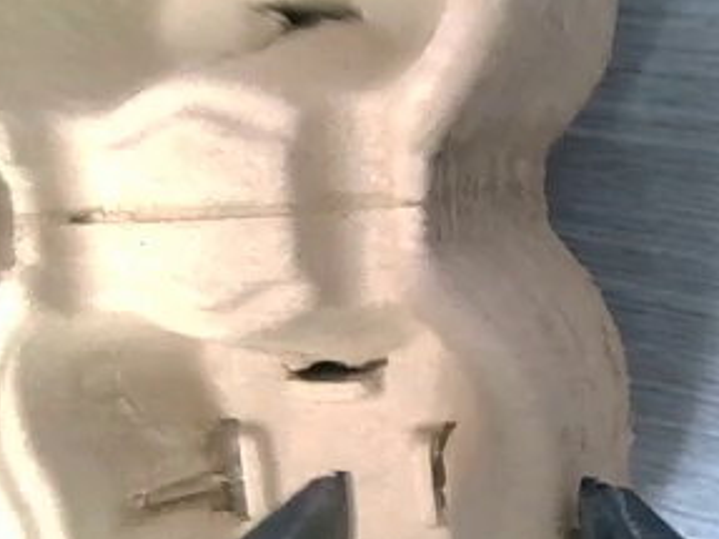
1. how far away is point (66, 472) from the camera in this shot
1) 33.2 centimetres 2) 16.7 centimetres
2
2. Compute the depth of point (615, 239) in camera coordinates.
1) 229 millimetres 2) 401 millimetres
1
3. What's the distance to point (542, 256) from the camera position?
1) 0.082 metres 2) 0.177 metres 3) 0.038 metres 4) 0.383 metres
2
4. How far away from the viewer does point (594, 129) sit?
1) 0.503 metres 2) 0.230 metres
2
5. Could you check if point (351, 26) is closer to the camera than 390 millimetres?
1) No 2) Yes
2
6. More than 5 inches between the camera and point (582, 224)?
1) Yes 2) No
1
